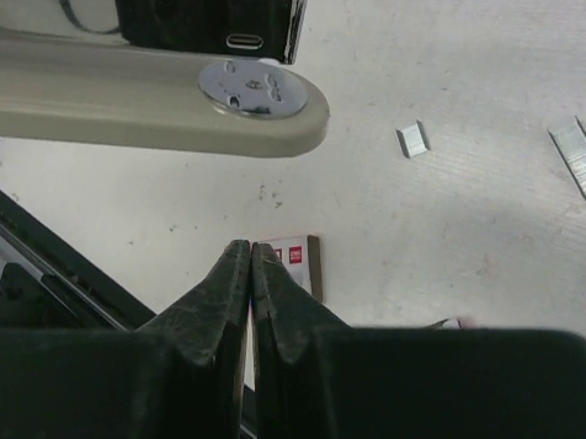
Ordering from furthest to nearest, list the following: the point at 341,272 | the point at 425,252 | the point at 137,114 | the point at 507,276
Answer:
1. the point at 341,272
2. the point at 425,252
3. the point at 507,276
4. the point at 137,114

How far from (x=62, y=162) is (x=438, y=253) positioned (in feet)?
1.279

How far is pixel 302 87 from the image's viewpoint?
0.406 feet

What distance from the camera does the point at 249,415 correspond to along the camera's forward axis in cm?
31.3

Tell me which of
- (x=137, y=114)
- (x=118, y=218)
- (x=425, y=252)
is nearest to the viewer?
(x=137, y=114)

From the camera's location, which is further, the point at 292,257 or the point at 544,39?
the point at 292,257

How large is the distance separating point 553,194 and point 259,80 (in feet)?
0.552

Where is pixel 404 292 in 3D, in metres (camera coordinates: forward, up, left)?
(0.261, -0.038, -0.058)

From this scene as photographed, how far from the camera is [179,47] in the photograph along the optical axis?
0.105 m

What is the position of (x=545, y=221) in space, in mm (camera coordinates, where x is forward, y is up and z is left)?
(228, -1, -115)

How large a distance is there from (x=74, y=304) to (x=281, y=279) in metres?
0.374

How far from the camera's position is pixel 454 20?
0.263 m

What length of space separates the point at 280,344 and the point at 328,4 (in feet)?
0.956

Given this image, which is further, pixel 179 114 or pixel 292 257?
pixel 292 257

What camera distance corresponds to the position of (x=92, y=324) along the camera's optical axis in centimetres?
40.7

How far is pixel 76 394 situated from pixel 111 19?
8.9cm

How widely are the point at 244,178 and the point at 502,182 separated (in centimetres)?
16.5

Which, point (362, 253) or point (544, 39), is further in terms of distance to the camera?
point (362, 253)

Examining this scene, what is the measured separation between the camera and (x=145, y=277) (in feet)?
1.246

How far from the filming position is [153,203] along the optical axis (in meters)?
0.387

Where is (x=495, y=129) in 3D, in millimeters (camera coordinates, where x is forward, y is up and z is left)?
(245, 45, -100)

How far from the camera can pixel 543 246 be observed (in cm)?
22.7

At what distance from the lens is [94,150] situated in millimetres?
446
